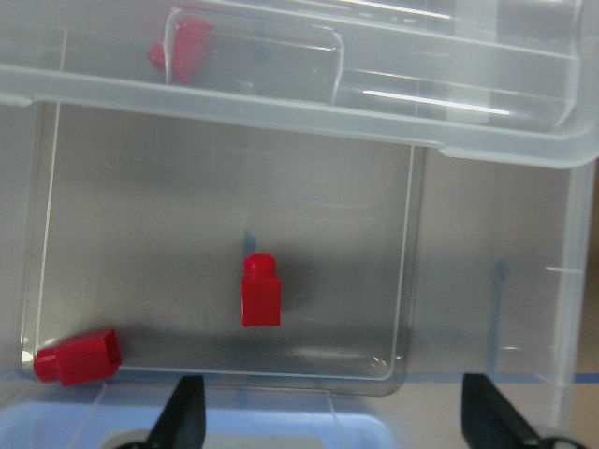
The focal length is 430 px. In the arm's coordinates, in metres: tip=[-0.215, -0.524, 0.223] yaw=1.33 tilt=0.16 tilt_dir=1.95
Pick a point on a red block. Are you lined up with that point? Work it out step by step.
Red block: at (261, 290)
Spot straight below the gripper: (284, 288)
Offset right in the picture ≈ -0.022 m
Offset up in the picture ≈ 0.004 m
Picture right, in the arm's axes = (cos(yaw), sin(yaw)) = (cos(1.33), sin(1.33)) = (0.238, 0.971)
Picture up, in the arm's axes = (-sin(yaw), cos(yaw)) = (-0.971, 0.238)
Move = offset right × picture right + offset up × picture up = -0.022 × (0.238, 0.971) + 0.004 × (-0.971, 0.238) = (-0.009, -0.020) m
Target = tip + move = (-0.215, -0.524) + (-0.009, -0.020) = (-0.224, -0.544) m
Length of the move = √((-0.009)² + (-0.020)²) = 0.022 m
Lined up (within 0.02 m)? 0.022 ≥ 0.02, so no
